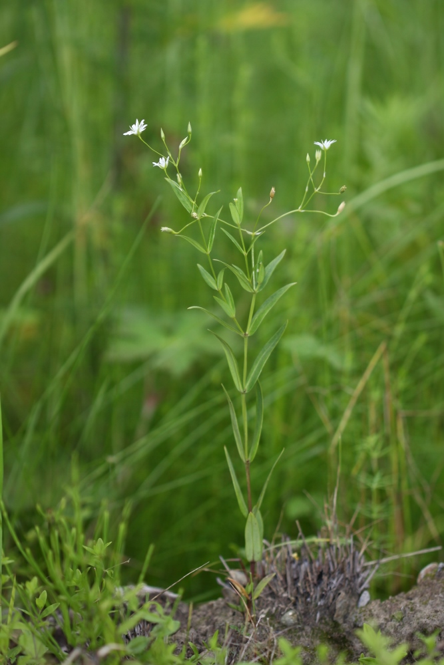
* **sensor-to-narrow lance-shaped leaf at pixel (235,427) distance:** 42.9 cm.
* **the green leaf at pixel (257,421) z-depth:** 43.1 cm.
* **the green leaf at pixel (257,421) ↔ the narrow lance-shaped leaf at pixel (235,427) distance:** 1.1 cm.
